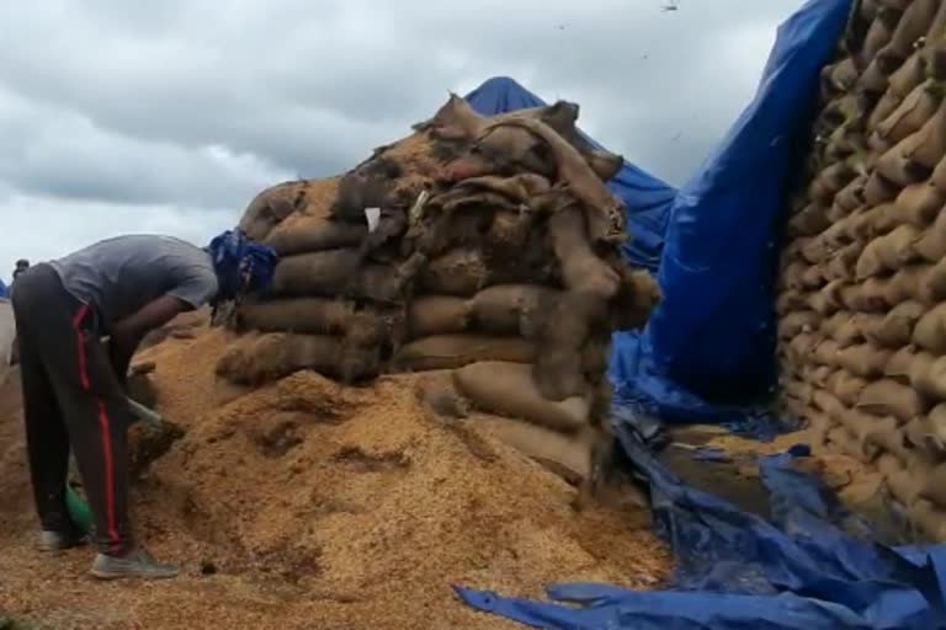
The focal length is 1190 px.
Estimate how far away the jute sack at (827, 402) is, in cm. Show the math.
Edges: (813, 390), (843, 413)
True size ≈ 15.3 cm
Size in pixels = √((843 − 813)² + (413 − 390)²) = 38 px
Depth = focal length × true size ÷ size in pixels = 1190 × 15.3 ÷ 38 = 479.1 cm
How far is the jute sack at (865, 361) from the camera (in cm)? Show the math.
Edges: (839, 352), (885, 366)
True size ≈ 17.1 cm
Size in pixels = √((885 − 839)² + (366 − 352)²) = 48 px
Depth = focal length × true size ÷ size in pixels = 1190 × 17.1 ÷ 48 = 423.9 cm
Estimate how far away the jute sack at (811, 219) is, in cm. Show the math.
Edges: (787, 222), (830, 222)
True size ≈ 19.1 cm
Size in pixels = 830 − 787 = 43 px
Depth = focal length × true size ÷ size in pixels = 1190 × 19.1 ÷ 43 = 528.6 cm
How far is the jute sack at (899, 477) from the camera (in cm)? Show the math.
Edges: (879, 461), (917, 495)
True size ≈ 15.0 cm
Size in pixels = √((917 − 879)² + (495 − 461)²) = 51 px
Depth = focal length × true size ÷ size in pixels = 1190 × 15.0 ÷ 51 = 350.0 cm
